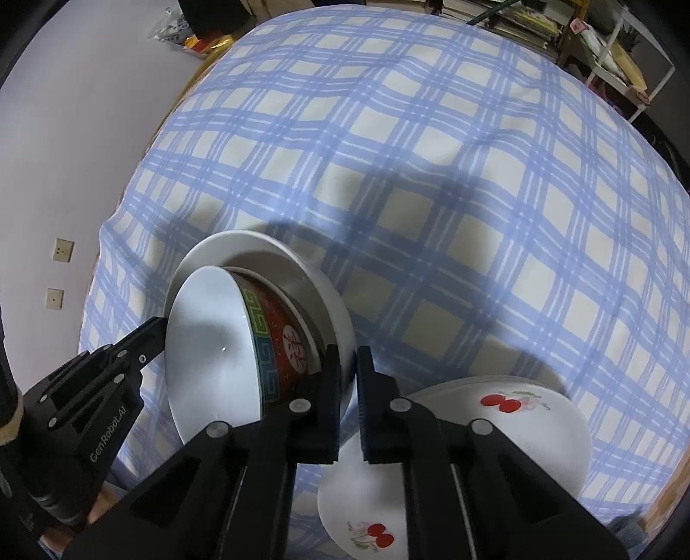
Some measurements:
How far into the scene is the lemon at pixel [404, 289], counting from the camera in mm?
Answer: Not in the image
Estimate the camera's range to point [246, 341]. Give it in mm.
Answer: 144 mm
Give the pixel coordinates of a white plate.
Answer: [263, 241]
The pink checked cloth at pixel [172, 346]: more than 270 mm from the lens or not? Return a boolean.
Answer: No pink checked cloth in this image
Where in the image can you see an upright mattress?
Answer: No upright mattress visible
I'd like to know the distance between the bowl at pixel [207, 357] and point [484, 307]. Give it in mm.
Answer: 173 mm
